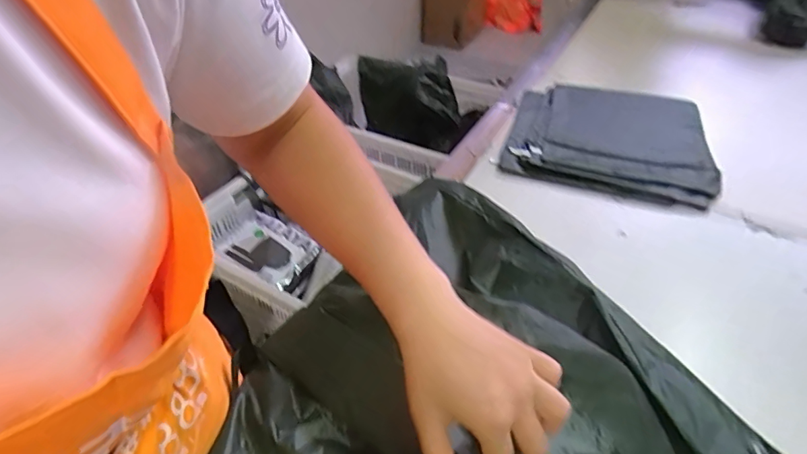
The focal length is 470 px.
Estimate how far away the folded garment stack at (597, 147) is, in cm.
82.0
